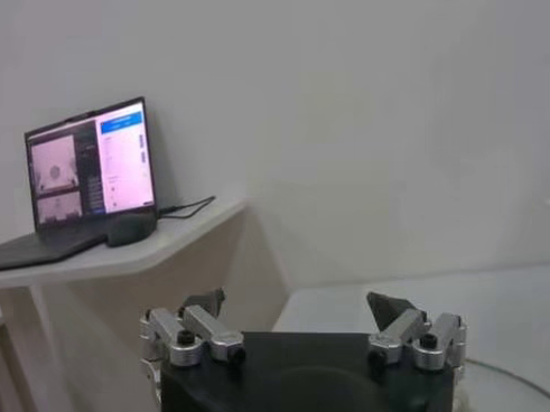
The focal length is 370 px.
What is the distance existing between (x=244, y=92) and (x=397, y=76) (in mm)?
289

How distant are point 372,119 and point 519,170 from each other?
260mm

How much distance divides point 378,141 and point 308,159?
135mm

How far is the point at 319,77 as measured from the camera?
2.230ft

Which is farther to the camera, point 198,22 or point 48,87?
point 48,87

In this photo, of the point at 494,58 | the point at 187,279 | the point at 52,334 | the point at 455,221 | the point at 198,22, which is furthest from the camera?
the point at 52,334

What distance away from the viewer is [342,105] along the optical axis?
2.223 feet

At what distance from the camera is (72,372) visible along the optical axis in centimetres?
109.6

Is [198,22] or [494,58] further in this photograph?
[198,22]

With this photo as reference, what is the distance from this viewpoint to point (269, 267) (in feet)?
2.617

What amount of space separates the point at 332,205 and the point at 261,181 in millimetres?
153

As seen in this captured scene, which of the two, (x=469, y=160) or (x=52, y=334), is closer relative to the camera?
(x=469, y=160)

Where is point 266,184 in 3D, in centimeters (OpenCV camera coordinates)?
(-1.8, -4.5, 76.0)

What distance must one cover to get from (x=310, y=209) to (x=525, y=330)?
0.403 metres

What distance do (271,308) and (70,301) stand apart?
596 mm

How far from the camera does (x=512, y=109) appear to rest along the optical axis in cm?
59.0

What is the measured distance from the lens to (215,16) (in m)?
0.719

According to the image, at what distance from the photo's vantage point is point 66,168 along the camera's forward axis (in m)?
0.873

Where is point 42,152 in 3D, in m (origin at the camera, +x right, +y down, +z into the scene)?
(-0.565, -0.129, 0.901)

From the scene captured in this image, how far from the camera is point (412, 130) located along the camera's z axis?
2.122ft

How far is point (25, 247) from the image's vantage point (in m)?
0.682

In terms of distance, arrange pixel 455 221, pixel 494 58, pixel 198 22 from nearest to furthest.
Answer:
pixel 494 58 < pixel 455 221 < pixel 198 22

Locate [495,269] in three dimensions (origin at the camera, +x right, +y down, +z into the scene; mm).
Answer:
(393, 113, 643)
